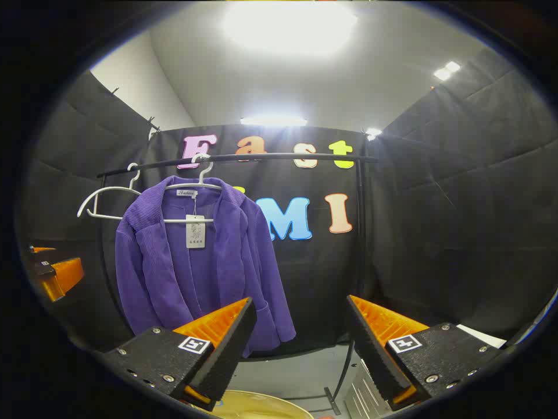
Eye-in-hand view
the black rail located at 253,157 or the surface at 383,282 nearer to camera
The black rail located at 253,157.

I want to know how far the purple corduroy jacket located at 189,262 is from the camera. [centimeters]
About 42 centimeters.

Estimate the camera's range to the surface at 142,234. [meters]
About 0.29 meters.

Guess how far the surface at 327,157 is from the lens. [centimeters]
About 45 centimeters.

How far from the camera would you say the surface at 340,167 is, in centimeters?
About 124 centimeters.

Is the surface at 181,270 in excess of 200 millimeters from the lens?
Yep.

